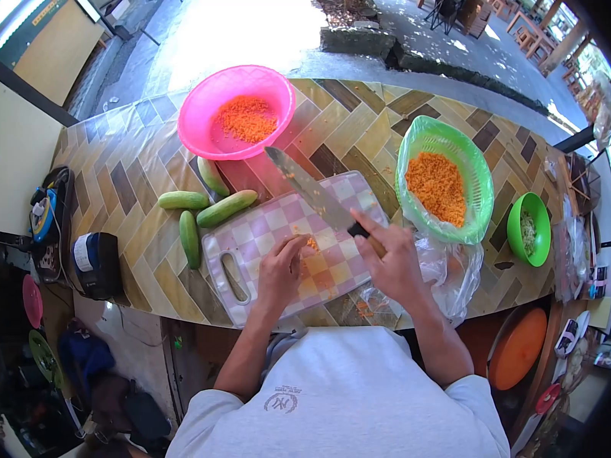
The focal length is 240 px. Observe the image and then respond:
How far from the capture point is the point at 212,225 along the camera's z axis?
17.61 inches

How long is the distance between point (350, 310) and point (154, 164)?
56.8cm

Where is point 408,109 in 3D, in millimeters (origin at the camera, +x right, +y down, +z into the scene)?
(276, -306, 513)

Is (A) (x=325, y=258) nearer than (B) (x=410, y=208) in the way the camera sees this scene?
No

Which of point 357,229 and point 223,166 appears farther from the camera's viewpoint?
point 223,166

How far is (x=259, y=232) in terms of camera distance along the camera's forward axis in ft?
1.473

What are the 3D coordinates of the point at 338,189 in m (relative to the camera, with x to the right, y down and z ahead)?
(0.066, -0.078, 0.455)

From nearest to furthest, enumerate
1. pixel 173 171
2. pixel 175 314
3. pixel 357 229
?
pixel 357 229, pixel 175 314, pixel 173 171

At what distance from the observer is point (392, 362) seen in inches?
11.26

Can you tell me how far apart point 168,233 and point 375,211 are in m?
0.445

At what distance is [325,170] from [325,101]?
0.189 m

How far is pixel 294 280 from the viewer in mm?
375

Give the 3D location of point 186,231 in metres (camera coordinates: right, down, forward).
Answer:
(-0.235, 0.005, 0.423)

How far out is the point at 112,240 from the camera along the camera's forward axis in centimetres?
43.2

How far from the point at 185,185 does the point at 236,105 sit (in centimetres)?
22.9

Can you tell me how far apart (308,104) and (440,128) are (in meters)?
0.307

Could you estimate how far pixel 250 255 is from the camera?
17.51 inches

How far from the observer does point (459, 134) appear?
1.230 ft

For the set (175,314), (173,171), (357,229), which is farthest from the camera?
(173,171)

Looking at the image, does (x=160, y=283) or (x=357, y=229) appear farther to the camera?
(x=160, y=283)

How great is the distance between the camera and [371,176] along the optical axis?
1.578 ft

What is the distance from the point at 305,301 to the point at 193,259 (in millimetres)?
236

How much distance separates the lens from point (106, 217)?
1.520 ft
